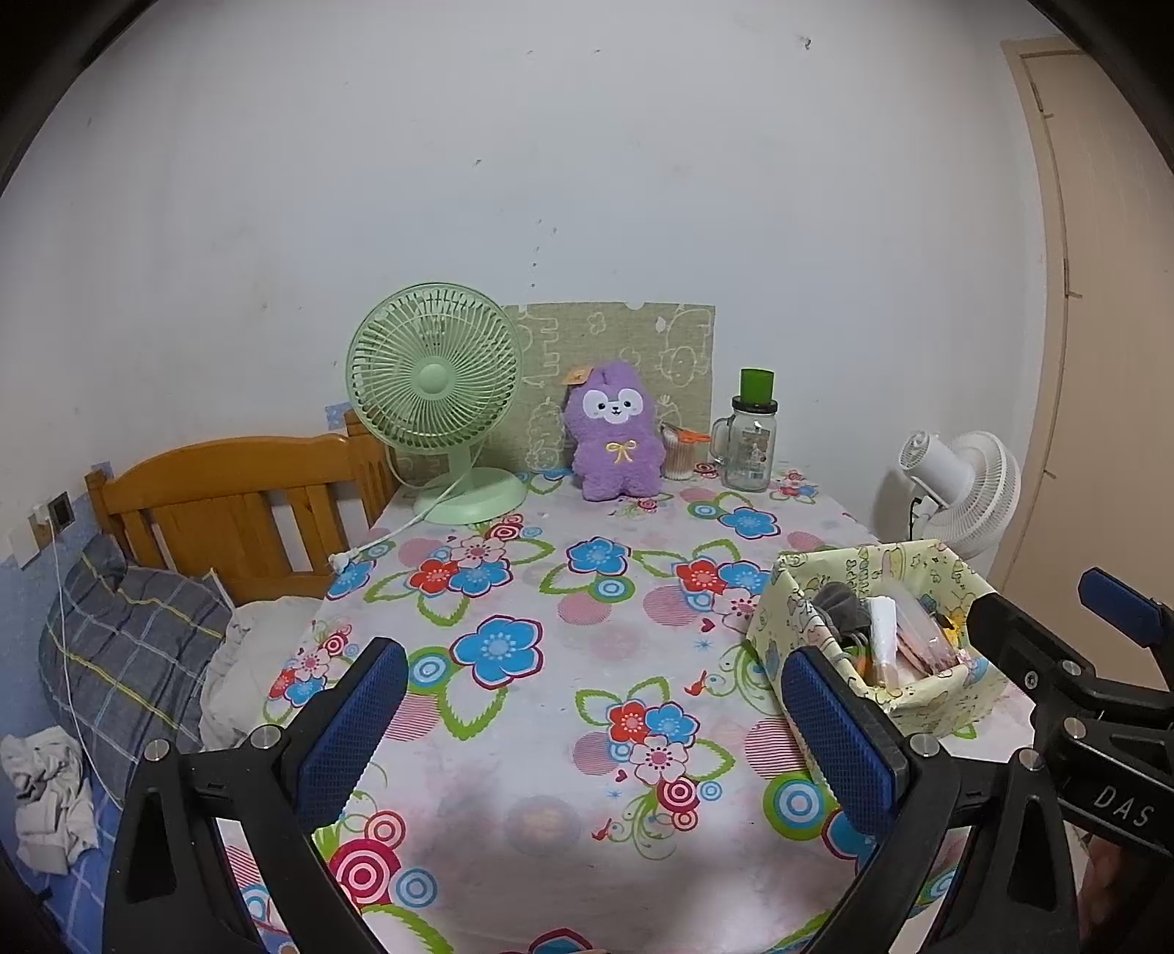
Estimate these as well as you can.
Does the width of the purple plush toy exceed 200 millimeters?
No.
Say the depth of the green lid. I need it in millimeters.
621 millimeters.
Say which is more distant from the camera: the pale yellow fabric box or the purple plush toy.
The purple plush toy.
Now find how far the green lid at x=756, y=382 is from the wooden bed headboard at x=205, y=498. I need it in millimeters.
1060 millimeters.
